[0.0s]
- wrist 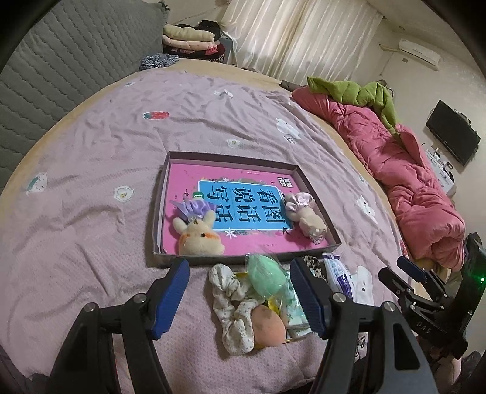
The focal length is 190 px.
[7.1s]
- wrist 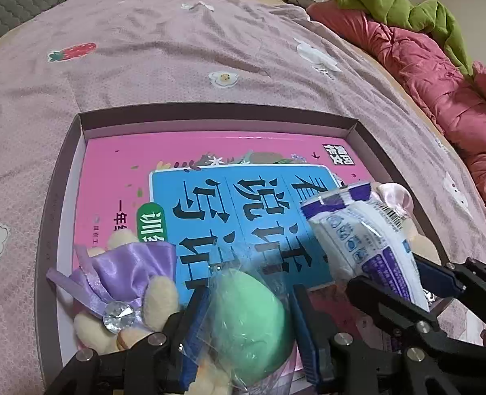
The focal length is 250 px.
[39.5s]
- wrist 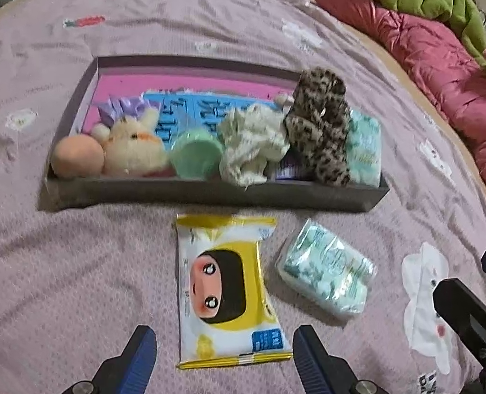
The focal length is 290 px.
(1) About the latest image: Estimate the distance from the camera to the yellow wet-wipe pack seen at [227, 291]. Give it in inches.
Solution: approx. 7.3 in
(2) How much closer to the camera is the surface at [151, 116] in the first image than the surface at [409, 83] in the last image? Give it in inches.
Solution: 11.1 in
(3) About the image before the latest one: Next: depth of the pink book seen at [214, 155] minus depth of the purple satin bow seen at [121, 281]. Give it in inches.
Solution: approx. 4.3 in
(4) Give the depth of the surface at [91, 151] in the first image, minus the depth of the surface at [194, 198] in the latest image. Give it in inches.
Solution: 2.8 in
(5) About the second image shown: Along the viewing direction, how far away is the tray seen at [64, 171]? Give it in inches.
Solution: approx. 5.6 in
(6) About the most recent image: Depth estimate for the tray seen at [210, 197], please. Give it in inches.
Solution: approx. 8.7 in
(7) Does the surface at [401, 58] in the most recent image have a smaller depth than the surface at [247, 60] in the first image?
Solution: yep
